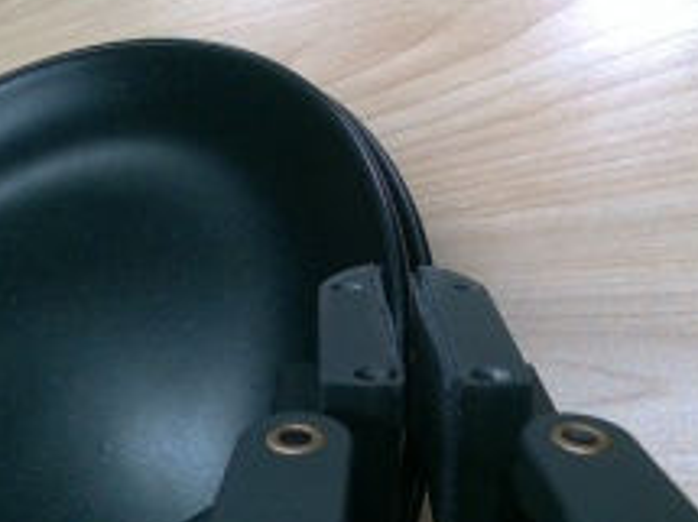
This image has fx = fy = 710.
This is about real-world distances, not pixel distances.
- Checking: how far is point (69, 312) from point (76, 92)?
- 67 mm
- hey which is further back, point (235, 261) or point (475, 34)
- Point (475, 34)
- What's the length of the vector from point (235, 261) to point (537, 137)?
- 87 mm
